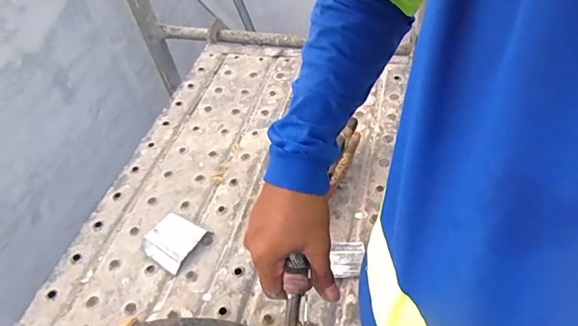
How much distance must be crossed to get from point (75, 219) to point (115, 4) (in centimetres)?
47.9

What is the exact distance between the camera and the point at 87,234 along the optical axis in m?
0.610

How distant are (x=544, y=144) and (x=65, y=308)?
1.809 feet

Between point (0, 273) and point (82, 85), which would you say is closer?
point (0, 273)

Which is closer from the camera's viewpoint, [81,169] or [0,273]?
[0,273]

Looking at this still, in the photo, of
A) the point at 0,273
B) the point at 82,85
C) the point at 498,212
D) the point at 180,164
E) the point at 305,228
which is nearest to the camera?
the point at 498,212

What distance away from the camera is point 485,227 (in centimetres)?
19.8

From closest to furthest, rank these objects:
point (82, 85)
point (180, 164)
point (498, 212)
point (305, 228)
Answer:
point (498, 212) < point (305, 228) < point (180, 164) < point (82, 85)

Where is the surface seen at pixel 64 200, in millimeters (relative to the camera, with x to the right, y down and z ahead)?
(-450, 74, 954)

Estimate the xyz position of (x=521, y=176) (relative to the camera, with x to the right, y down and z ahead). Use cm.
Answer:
(10.2, 0.6, 17.8)

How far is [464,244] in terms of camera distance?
8.29 inches

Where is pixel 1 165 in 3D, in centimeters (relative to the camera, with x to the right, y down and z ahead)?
(-48.9, 0.2, 81.8)

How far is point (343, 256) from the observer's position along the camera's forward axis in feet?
1.740

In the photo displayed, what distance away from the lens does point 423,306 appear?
10.00 inches

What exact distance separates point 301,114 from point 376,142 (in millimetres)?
303

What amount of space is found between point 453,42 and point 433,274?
0.415 ft

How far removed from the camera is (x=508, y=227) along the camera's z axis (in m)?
0.188

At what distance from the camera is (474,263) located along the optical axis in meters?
0.208

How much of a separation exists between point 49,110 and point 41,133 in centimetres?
4.6

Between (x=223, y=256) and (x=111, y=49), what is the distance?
2.217ft

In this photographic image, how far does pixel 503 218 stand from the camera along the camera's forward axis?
0.620 feet

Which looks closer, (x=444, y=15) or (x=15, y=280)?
(x=444, y=15)

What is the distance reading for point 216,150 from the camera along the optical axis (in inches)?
27.46
